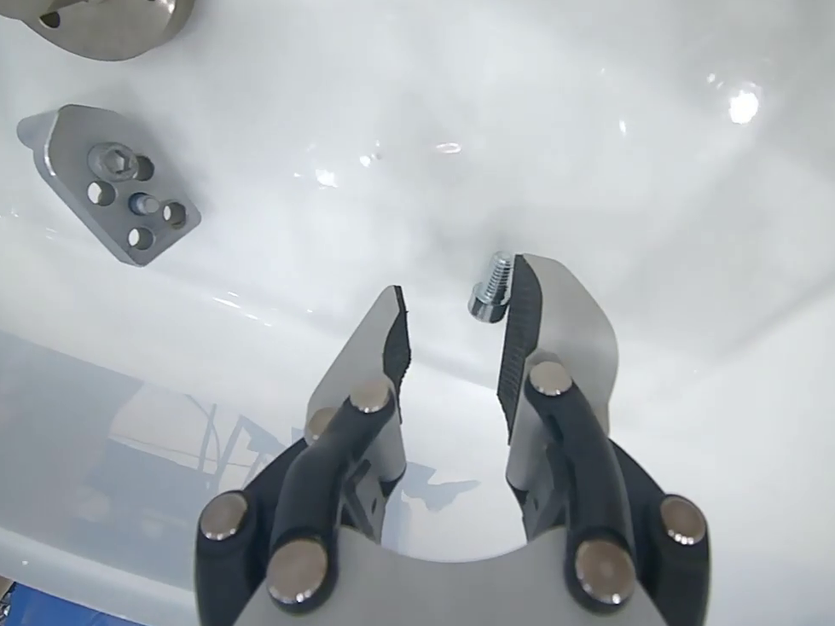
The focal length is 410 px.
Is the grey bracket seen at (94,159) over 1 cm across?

yes

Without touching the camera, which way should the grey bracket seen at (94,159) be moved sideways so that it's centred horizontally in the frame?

right

